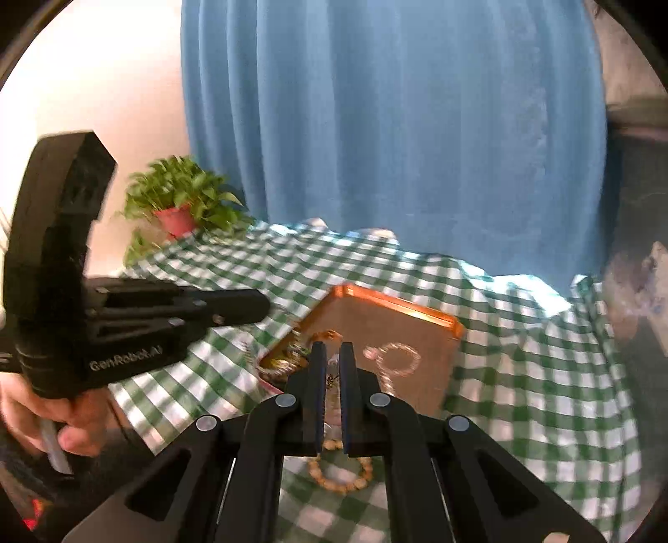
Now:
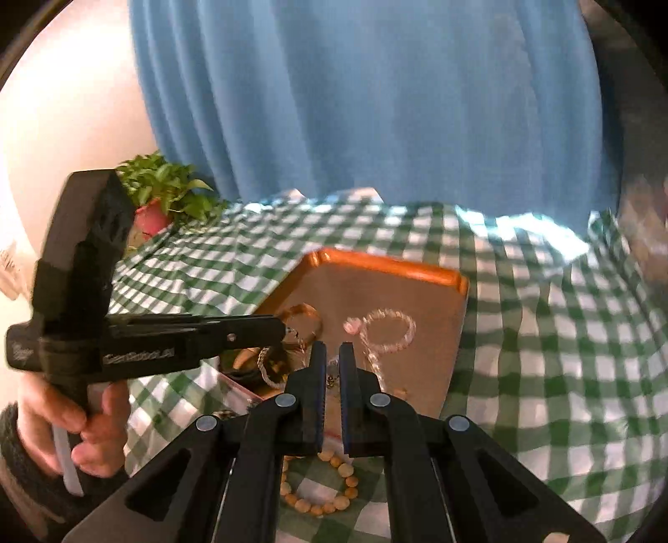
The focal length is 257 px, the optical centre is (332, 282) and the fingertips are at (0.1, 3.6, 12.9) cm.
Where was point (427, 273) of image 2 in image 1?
[431, 316]
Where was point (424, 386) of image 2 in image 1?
[422, 403]
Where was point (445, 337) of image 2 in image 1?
[440, 369]
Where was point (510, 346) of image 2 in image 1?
[489, 381]
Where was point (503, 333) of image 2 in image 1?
[485, 371]
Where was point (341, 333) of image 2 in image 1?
[361, 358]
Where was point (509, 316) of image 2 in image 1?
[491, 359]
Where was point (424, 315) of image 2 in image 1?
[427, 350]
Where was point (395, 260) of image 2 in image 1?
[407, 301]
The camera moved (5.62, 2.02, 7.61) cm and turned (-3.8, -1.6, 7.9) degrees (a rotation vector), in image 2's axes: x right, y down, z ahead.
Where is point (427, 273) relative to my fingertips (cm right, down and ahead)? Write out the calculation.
Same point in image 1: (431, 316)
Lens distortion: too large to triangulate
Depth by eye ≈ 33.6 cm
Right of the camera ≈ 12.9 cm
Down from the camera ≈ -1.2 cm
Offset = (right, down, depth) - fingertips = (12.9, -1.2, 33.6) - (0.1, 3.6, 12.9) = (12.8, -4.8, 20.7) cm
Is that point where the fingertips would close? no
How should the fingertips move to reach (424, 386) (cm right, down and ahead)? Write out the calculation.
Same point in image 1: (422, 403)
Lens distortion: too large to triangulate
Depth by eye ≈ 22.0 cm
Right of the camera ≈ 8.7 cm
Down from the camera ≈ 9.8 cm
Offset = (right, down, depth) - fingertips = (8.7, 9.8, 22.0) - (0.1, 3.6, 12.9) = (8.6, 6.2, 9.1) cm
Is that point where the fingertips would close? no
